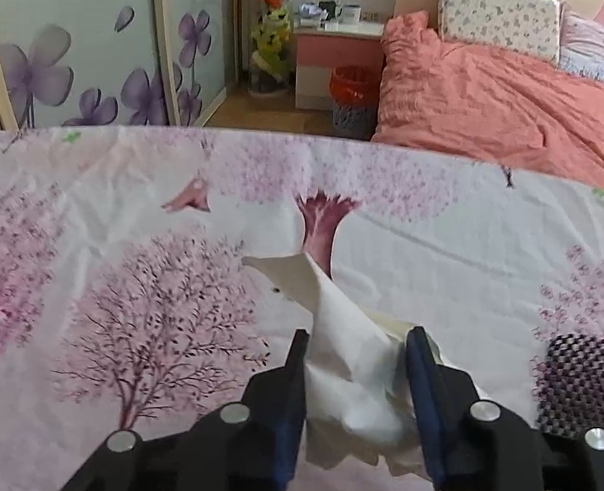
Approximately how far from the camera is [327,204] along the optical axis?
0.269 meters

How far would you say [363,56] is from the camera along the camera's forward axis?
5.352 ft

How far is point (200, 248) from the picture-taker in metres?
0.239

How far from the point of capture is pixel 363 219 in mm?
259

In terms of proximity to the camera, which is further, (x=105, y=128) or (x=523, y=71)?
(x=523, y=71)

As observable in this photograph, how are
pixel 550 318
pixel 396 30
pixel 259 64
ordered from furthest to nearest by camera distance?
1. pixel 259 64
2. pixel 396 30
3. pixel 550 318

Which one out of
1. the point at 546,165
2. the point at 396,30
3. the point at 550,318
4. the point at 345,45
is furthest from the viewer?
the point at 345,45

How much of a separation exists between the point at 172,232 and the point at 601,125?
1502mm

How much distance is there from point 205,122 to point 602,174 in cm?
174.0

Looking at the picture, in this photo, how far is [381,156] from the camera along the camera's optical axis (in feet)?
1.038

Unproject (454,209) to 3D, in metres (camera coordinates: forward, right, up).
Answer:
(0.269, 0.113, 0.027)

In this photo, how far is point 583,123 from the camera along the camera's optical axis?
1.034m

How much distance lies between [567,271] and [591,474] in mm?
225

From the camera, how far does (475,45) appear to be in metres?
1.467

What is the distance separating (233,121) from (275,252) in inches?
69.07

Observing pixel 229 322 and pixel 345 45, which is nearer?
pixel 229 322

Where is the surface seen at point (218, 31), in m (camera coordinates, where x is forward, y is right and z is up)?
(1.742, -0.473, 1.102)

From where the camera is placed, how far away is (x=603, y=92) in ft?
4.248

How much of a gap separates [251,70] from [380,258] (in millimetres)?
2024

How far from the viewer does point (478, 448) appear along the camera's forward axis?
0.064 metres

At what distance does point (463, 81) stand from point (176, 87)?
3.766 ft

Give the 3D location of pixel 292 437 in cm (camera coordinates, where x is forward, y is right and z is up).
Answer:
(7.7, -0.3, -4.2)

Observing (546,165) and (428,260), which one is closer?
(428,260)
